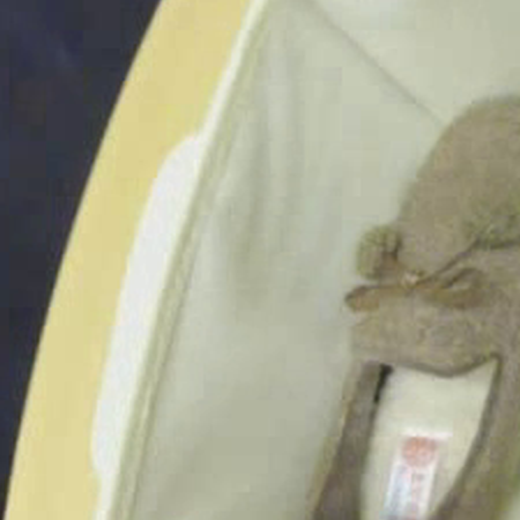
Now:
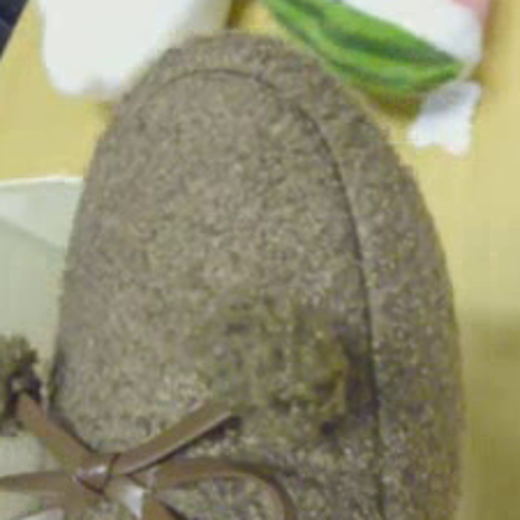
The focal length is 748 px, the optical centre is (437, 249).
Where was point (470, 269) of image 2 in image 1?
out of view
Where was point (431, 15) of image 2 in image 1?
out of view
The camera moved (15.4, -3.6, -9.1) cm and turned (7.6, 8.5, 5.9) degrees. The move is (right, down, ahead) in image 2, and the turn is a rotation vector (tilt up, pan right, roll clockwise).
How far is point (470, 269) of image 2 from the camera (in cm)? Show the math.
In image 1: out of view, so can't triangulate
Estimated depth ~ 40.2 cm
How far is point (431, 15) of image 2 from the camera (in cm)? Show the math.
In image 1: out of view, so can't triangulate
Estimated depth ~ 37.0 cm
